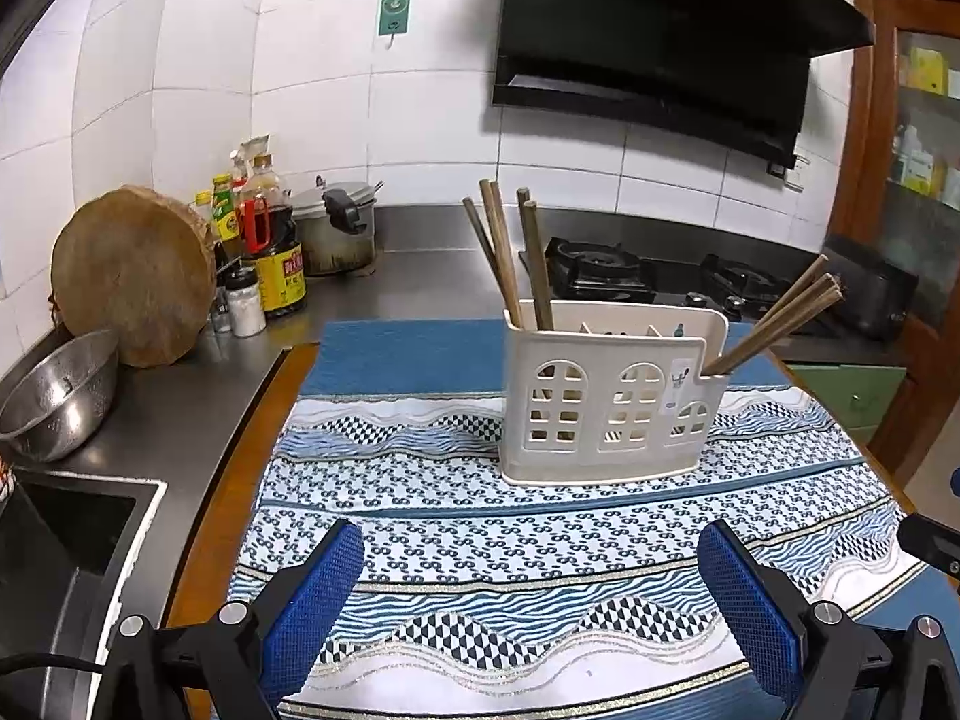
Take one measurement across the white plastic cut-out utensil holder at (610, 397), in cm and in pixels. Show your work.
Real span ≈ 15.4 cm
Edge pixels: (613, 482), (615, 303)
Span in pixels = √((615 − 613)² + (482 − 303)²) = 179 px
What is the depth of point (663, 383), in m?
0.308
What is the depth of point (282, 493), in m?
0.312
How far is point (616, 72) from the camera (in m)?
0.747
